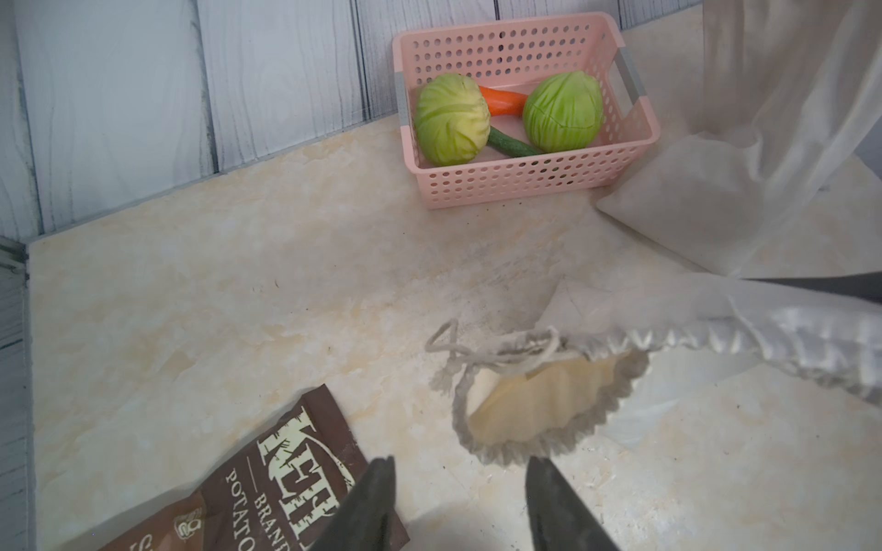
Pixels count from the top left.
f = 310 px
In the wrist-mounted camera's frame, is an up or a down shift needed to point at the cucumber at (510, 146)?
up
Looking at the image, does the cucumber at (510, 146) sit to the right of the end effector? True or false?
true
